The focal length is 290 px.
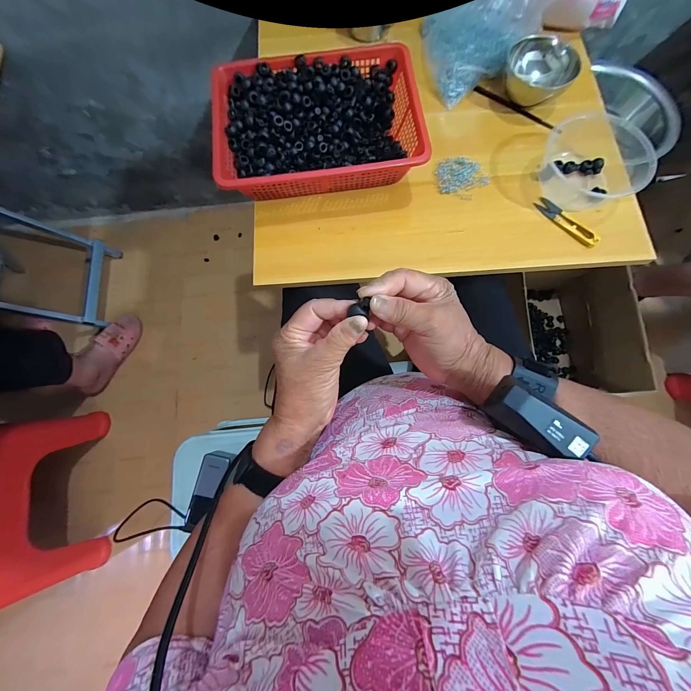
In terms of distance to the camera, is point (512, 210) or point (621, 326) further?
point (621, 326)

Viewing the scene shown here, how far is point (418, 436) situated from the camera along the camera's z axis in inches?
9.25

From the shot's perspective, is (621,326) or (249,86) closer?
(249,86)

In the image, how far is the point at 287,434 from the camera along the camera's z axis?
0.820 feet

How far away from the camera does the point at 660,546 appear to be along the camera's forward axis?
14.3cm

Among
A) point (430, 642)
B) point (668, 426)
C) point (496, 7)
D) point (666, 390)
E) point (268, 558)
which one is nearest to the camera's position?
point (430, 642)

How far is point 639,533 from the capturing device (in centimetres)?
14.6

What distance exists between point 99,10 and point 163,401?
0.890m

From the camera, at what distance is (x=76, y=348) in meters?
0.950

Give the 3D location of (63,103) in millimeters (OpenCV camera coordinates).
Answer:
(-674, -578, 694)

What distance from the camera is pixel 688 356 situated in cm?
93.9

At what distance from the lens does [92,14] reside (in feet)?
1.765

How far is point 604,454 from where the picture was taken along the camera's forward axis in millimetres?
214

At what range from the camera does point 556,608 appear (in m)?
0.122

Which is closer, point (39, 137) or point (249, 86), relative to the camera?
point (249, 86)

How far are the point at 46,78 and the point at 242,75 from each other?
579 millimetres

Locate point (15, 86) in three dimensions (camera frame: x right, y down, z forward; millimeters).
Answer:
(-742, -581, 653)

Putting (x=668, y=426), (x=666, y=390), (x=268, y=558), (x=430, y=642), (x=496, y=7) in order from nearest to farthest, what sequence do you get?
(x=430, y=642), (x=268, y=558), (x=668, y=426), (x=496, y=7), (x=666, y=390)

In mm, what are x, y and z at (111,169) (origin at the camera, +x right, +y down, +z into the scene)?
(-721, -540, 894)

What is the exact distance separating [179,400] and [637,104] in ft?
4.405

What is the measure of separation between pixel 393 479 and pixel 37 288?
57.37 inches

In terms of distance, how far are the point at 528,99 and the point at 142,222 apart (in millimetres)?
1143
